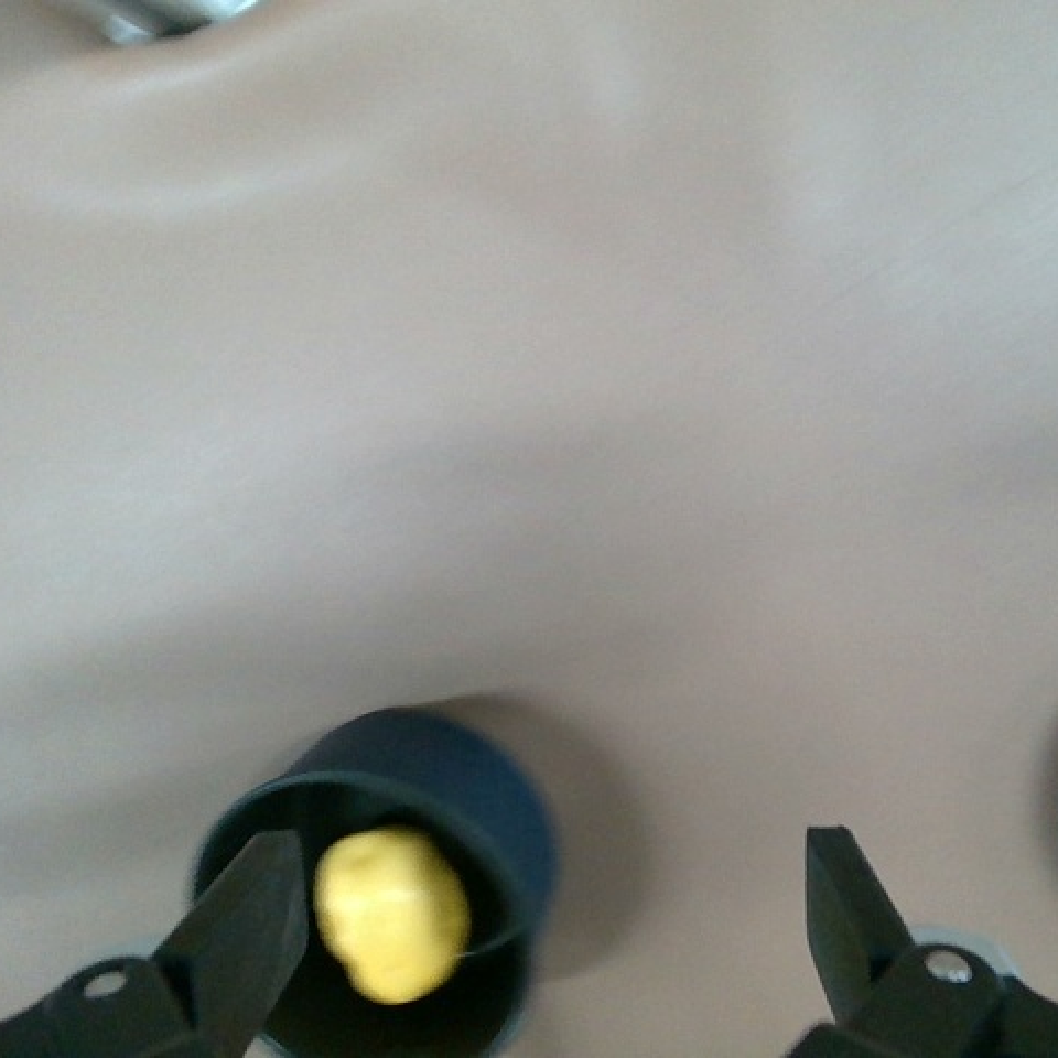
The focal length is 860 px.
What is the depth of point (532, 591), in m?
0.431
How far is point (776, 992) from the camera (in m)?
0.457
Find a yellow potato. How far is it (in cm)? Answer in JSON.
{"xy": [389, 898], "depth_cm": 41.8}
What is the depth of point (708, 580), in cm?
41.6
